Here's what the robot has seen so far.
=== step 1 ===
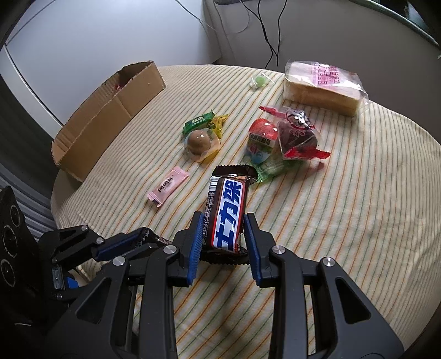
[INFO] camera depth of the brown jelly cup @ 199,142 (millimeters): 179
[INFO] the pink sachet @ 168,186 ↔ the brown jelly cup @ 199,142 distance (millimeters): 57
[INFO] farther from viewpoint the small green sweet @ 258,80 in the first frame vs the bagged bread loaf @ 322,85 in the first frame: small green sweet
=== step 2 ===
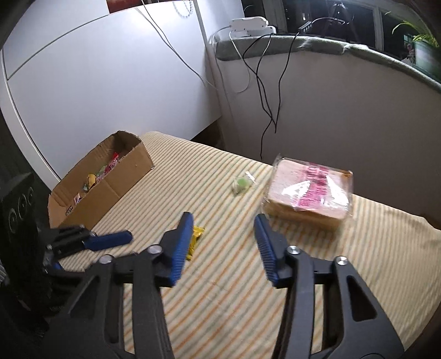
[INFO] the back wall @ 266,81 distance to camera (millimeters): 458
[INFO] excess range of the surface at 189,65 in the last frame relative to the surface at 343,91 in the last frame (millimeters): 161
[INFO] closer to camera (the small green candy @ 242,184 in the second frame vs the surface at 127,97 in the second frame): small green candy @ 242,184 in the second frame
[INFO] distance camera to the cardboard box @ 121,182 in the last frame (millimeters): 272
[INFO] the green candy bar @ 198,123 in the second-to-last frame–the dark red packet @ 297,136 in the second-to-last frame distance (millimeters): 115
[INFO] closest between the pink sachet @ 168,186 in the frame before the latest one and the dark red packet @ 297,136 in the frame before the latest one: dark red packet
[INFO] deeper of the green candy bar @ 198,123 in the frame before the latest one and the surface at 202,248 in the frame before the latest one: green candy bar @ 198,123 in the frame before the latest one
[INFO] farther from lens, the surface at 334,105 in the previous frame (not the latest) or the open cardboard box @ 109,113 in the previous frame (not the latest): open cardboard box @ 109,113 in the previous frame (not the latest)
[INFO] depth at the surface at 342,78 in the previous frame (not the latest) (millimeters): 156
